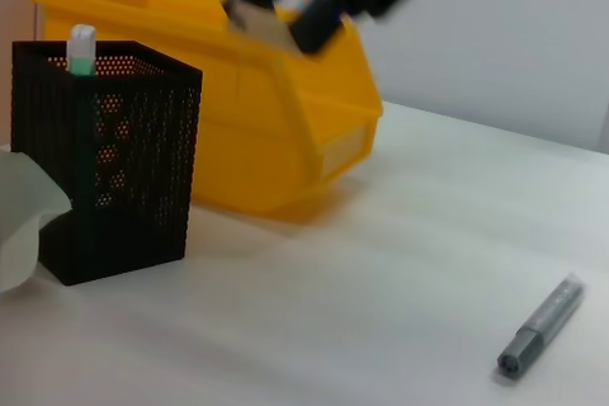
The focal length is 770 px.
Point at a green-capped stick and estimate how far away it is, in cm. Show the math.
Location: (80, 48)
Endpoints: (81, 24), (81, 75)
Size in the image = 75 − 24 = 51 px
Real size ≈ 2.3 cm
Distance = focal length × real size / size in the image = 770 × 2.3 / 51 = 34.7 cm
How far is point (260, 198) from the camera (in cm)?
49.8
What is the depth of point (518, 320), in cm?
43.0
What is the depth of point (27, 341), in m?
0.34
